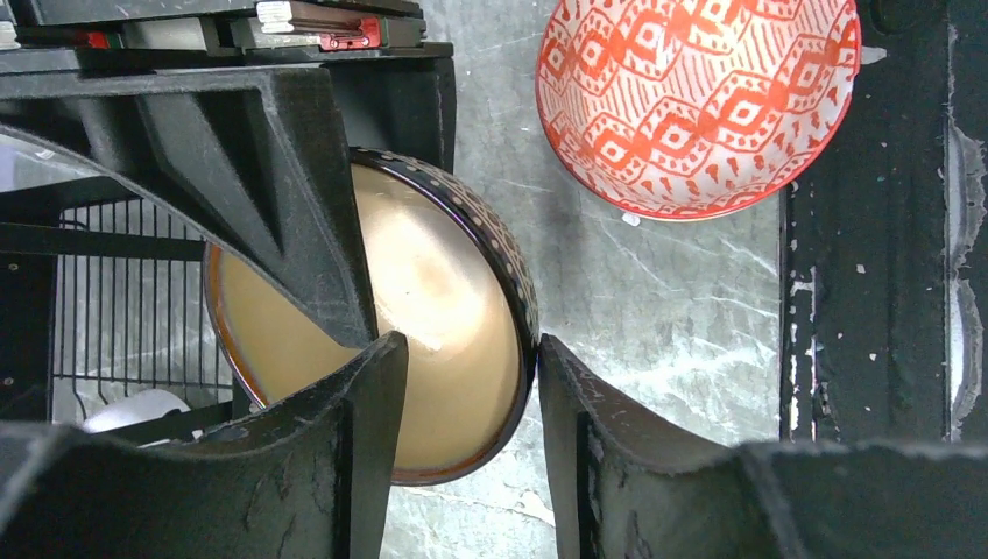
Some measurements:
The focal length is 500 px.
The gap from the gripper tips to the round ceramic bowl at pixel column 694, row 87 is around 17.1 centimetres.
